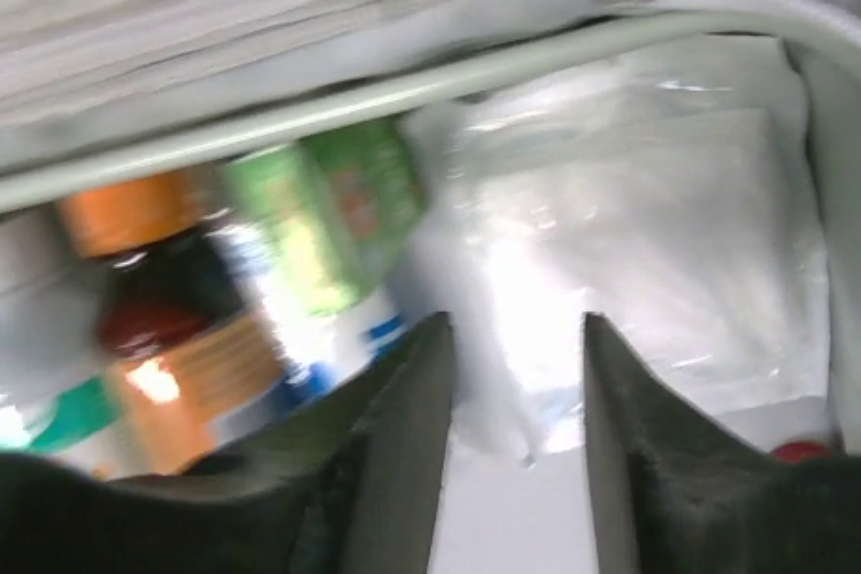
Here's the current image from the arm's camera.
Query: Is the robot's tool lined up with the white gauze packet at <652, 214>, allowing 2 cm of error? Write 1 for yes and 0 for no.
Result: 0
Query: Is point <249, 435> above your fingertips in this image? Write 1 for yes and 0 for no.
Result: 0.
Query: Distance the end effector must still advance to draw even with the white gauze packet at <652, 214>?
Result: 5.0 cm from the fingertips.
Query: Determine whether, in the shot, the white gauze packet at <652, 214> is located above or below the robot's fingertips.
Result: In the shot, the white gauze packet at <652, 214> is above the robot's fingertips.
